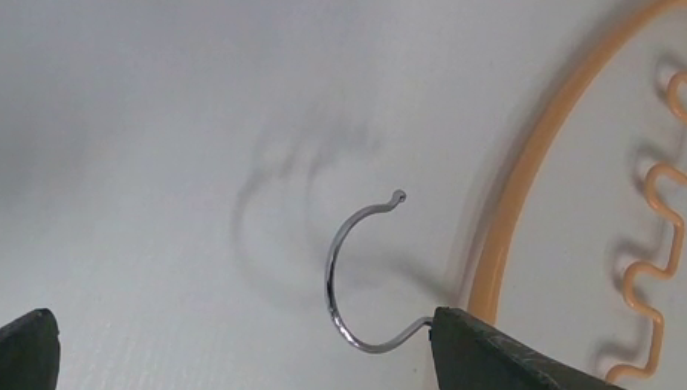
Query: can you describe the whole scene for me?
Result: a shiny, curved piece of metal sits near the middle, with one end meeting the dark gripper finger at the bottom. behind it is a plain pale grey surface with soft shadows on it. on the right there's a curved orange rim and a wavy orange strip.
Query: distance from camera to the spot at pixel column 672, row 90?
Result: 347 mm.
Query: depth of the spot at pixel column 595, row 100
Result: 317 mm.
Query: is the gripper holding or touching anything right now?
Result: looks like the end of a curved metal wire
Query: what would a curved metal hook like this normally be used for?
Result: hanging things up
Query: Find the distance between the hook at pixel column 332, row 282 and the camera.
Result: Estimated at 230 mm.
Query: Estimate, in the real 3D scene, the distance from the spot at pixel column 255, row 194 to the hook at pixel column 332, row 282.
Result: Around 43 mm, point to point.
